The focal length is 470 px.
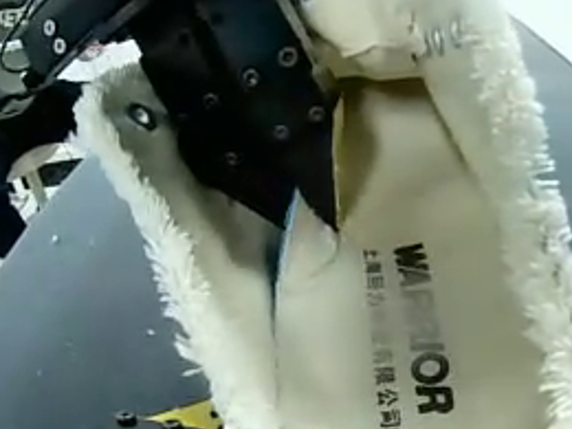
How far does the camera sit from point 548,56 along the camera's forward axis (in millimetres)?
357

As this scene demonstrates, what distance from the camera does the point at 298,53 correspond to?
5.06 inches

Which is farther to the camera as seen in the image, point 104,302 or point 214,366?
point 104,302

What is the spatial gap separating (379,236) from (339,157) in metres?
0.029

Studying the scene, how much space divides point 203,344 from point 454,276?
64 mm

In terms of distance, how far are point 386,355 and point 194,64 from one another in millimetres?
100

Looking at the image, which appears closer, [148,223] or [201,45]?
[148,223]

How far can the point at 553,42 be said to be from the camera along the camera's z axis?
0.373 meters

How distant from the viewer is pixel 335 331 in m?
0.119

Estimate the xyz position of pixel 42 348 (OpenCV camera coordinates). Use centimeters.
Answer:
(-10.3, 5.0, 16.4)

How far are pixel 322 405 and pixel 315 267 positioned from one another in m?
0.039

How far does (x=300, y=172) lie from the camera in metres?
0.139

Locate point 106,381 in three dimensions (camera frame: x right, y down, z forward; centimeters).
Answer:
(-6.7, 5.6, 14.8)

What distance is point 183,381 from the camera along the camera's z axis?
0.143 metres

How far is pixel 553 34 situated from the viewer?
0.372m

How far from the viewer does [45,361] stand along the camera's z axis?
159 mm

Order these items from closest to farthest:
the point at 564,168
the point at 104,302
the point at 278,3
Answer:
the point at 278,3 → the point at 104,302 → the point at 564,168

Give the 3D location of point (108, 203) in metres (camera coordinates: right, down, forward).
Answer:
(-0.099, -0.006, 0.243)

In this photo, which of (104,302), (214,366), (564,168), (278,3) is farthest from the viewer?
(564,168)

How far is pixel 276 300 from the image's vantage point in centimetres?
12.9

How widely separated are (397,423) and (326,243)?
0.055 m

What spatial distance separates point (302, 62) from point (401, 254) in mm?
61
